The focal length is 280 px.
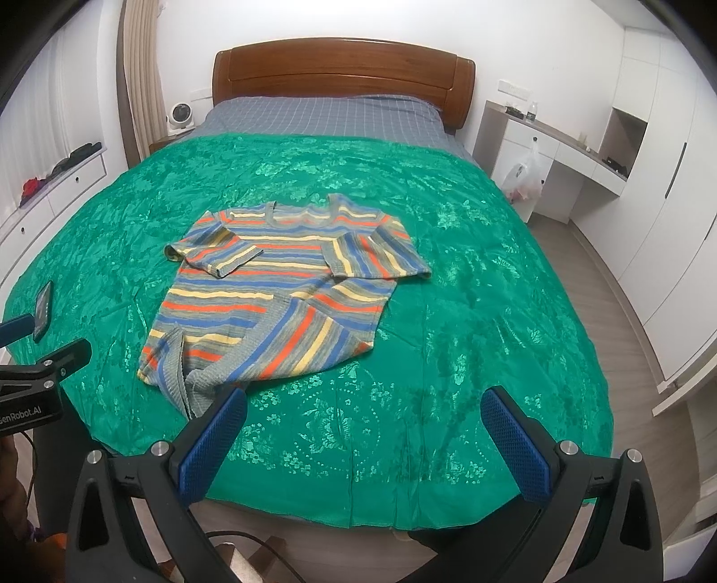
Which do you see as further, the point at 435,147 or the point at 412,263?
the point at 435,147

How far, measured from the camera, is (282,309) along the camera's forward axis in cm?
36.4

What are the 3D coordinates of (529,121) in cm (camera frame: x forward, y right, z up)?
(117.3, 102.0, 113.7)

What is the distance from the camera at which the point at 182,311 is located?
0.340 metres

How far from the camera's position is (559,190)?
1.781 metres

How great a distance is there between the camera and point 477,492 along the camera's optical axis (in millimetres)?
236

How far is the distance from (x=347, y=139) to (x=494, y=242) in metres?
0.761

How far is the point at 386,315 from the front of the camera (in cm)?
38.4

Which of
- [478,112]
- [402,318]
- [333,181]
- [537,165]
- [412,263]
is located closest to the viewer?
[402,318]

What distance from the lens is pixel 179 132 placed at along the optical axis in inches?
57.79

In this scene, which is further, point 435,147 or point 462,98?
point 462,98

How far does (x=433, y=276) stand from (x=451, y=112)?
5.229 feet

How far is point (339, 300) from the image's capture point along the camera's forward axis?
390 mm

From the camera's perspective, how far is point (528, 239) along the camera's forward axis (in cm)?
60.5

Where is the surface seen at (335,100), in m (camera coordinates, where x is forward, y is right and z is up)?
(1.291, -0.159, 1.218)

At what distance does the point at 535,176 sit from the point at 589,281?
0.832 meters

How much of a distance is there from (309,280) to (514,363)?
326 millimetres
